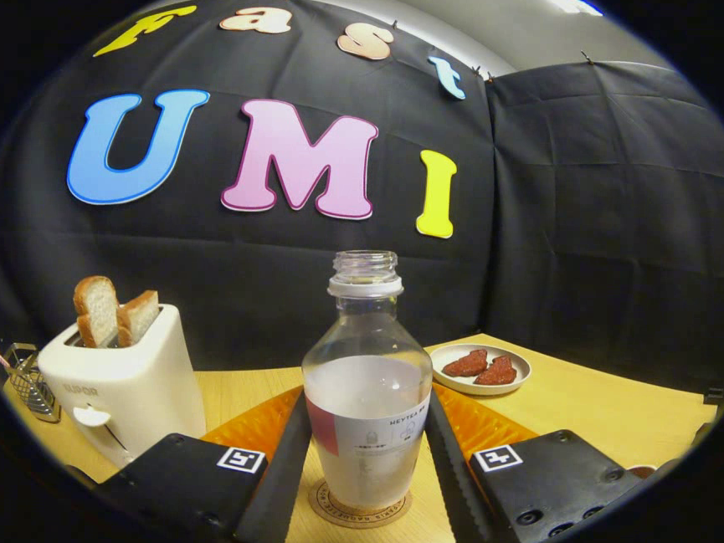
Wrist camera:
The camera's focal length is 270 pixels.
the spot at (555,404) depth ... 12.0 inches
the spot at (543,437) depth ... 2.5 inches
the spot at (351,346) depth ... 4.3 inches
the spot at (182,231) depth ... 16.6 inches
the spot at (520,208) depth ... 36.0 inches
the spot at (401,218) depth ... 27.5 inches
